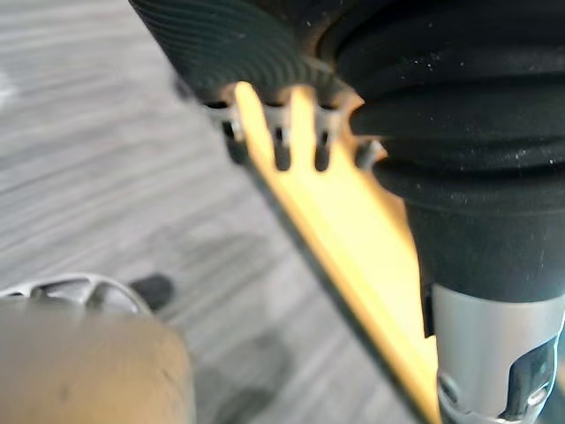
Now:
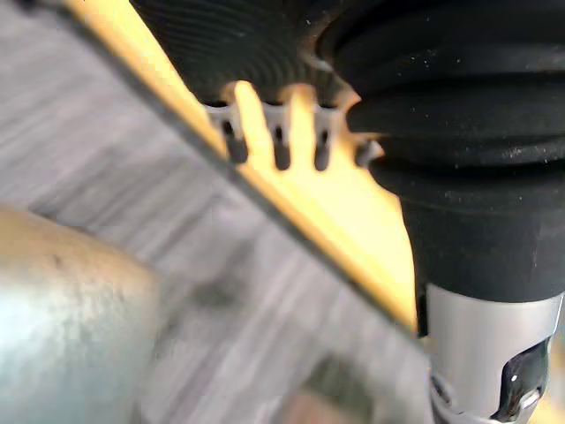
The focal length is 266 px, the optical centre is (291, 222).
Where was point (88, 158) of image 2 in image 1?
[201, 201]
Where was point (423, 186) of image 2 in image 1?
on the gripper
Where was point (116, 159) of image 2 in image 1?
[219, 204]
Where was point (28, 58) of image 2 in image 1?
[180, 125]
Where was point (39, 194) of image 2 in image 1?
[161, 222]
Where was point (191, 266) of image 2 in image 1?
[253, 305]
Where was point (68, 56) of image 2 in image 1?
[206, 127]
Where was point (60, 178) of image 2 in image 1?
[178, 213]
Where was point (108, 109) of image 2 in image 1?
[223, 167]
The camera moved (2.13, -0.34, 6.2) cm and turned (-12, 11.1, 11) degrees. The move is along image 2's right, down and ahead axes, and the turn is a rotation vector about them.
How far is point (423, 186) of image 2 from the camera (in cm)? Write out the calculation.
In image 1: it moves with the camera, so can't triangulate
Depth by eye ~ 6.2 cm
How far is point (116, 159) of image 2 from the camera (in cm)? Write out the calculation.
In image 1: (219, 204)
Lens distortion: small
Corrected for the turn = (219, 204) rotated by (12, -11.1, -11) degrees = (148, 164)
Disparity in x = 148 - 116 = 32 px
Pixels from centre = 148 - 291 = -143 px
Depth = (focal length * move right - pixels from centre * move ahead) / disparity = (266 * 2.13 - (-143) * 6.2) / 32 = (566.58 - (-886.6)) / 32 = 1453.18 / 32 = 45.4 cm
